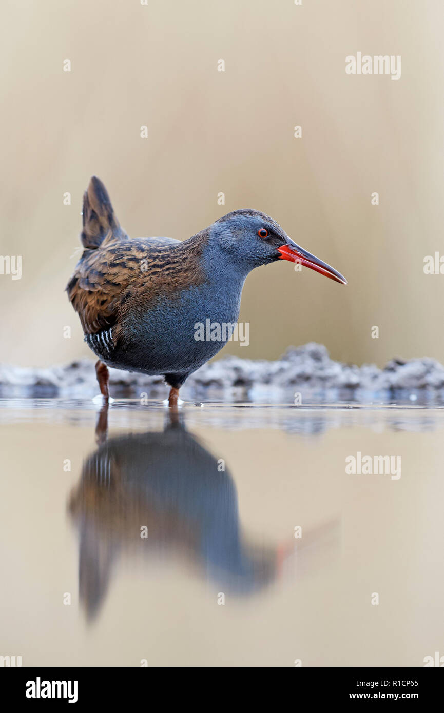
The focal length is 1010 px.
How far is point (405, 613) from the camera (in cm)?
31.6
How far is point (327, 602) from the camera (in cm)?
31.8
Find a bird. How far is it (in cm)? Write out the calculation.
Location: (168, 287)
Edge pixels: (78, 315), (303, 249)
Span in the image = √((303 − 78)² + (315 − 249)²) = 234 px
Real span ≈ 13.5 cm
Depth = focal length × real span / span in the image = 1010 × 13.5 / 234 = 58.3 cm
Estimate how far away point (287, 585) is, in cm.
32.5
